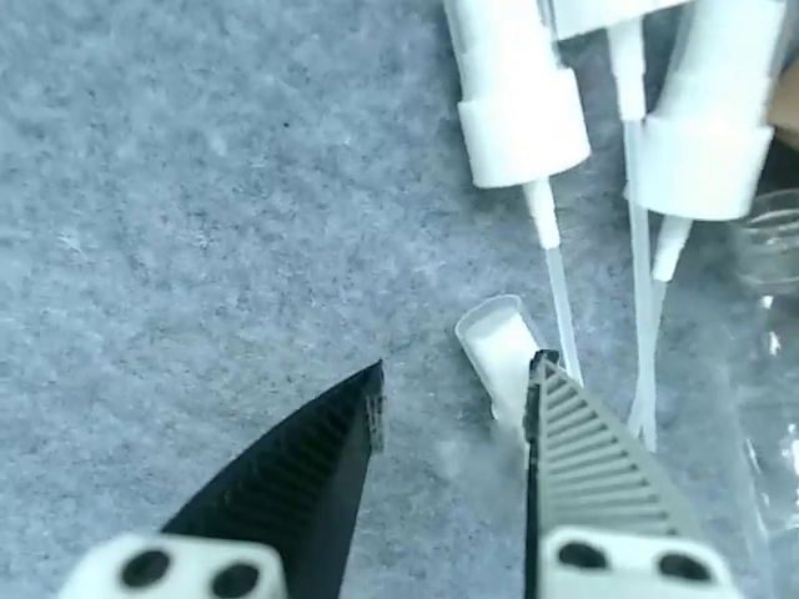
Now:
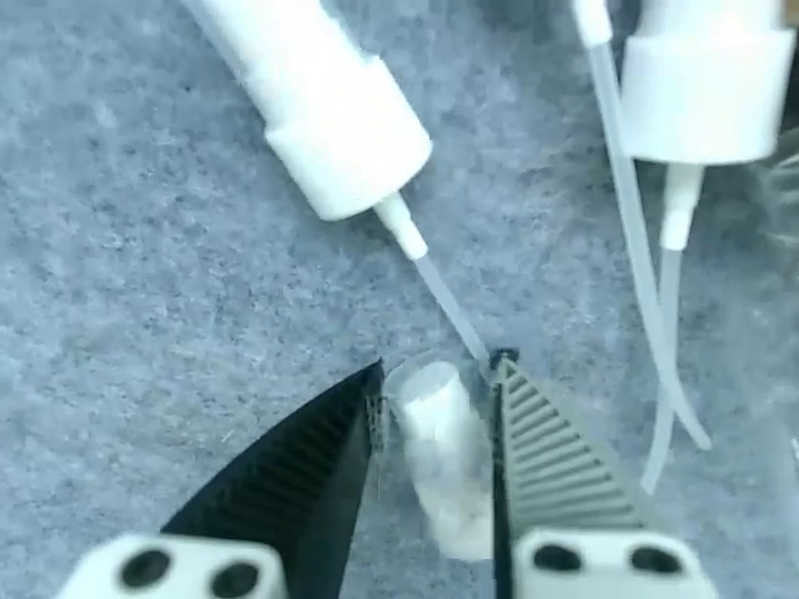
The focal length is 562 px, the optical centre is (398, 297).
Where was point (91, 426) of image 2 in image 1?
[155, 396]
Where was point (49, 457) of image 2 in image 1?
[112, 421]
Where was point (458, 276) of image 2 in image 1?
[484, 288]
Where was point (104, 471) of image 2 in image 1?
[159, 435]
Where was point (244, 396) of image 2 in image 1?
[292, 376]
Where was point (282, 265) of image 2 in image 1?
[342, 270]
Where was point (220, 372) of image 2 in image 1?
[275, 355]
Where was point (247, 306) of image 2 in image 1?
[306, 301]
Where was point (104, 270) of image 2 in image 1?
[188, 264]
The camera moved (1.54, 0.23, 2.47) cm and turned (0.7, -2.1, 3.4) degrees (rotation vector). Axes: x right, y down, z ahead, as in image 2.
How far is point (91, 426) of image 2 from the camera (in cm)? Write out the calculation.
Same point in image 1: (155, 396)
Lens distortion: small
Corrected for the turn = (155, 396) rotated by (-0.7, 2.1, -3.4) degrees = (185, 415)
Shift in x = 185 − 91 = 94 px
Pixels from centre = 185 − 398 = -213 px
Depth = (focal length × move right − pixels from centre × move ahead) ÷ shift = (562 × 1.54 − (-213) × 2.47) ÷ 94 = (865.48 − (-526.11)) ÷ 94 = 1391.59 ÷ 94 = 14.8 cm
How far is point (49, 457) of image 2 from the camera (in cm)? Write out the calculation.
Same point in image 1: (112, 421)
Lens distortion: small
Corrected for the turn = (112, 421) rotated by (-0.7, 2.1, -3.4) degrees = (145, 442)
Shift in x = 145 − 49 = 96 px
Pixels from centre = 145 − 398 = -253 px
Depth = (focal length × move right − pixels from centre × move ahead) ÷ shift = (562 × 1.54 − (-253) × 2.47) ÷ 96 = (865.48 − (-624.91)) ÷ 96 = 1490.39 ÷ 96 = 15.5 cm
